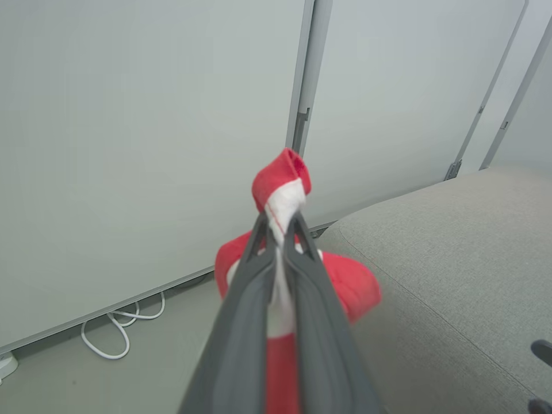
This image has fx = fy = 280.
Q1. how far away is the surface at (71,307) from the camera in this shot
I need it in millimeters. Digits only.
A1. 616

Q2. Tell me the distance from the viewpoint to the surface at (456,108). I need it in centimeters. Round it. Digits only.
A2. 114

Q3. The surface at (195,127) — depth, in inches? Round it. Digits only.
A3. 23

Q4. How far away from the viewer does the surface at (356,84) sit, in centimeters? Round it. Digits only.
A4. 77

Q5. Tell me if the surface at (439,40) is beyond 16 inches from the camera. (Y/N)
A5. Y

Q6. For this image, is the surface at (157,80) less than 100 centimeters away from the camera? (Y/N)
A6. Y

